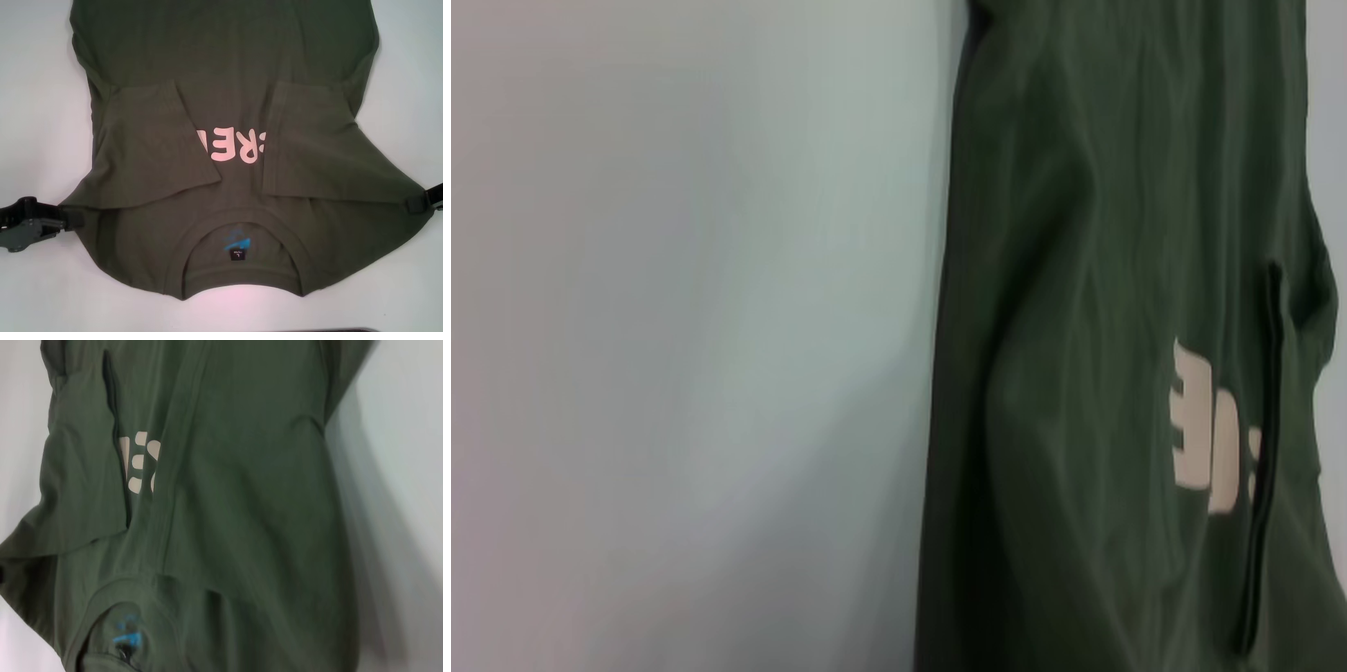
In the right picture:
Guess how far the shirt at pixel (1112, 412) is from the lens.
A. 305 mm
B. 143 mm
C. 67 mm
A.

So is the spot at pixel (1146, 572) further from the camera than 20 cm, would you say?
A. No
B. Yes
B.

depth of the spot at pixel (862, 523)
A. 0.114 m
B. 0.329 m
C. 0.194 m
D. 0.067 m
C.

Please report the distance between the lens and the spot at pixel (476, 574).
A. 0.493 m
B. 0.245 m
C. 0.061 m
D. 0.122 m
D.

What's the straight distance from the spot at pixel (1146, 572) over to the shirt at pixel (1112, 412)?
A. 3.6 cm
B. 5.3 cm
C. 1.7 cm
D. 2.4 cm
B.

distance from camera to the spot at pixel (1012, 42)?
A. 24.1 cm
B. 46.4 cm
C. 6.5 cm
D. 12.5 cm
A.

